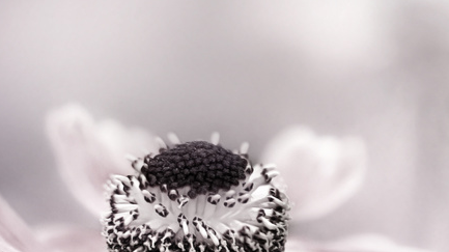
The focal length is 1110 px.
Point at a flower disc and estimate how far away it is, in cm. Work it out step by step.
Location: (197, 224)
Edge pixels: (104, 226), (286, 222)
Size in the image = √((286 - 104)² + (226 - 222)²) = 182 px
Physical size ≈ 1.8 cm
Distance = focal length · physical size / size in the image = 1110 · 1.8 / 182 = 11.0 cm
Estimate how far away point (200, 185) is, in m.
0.11
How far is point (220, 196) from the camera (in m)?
0.11
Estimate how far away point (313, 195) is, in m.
0.14
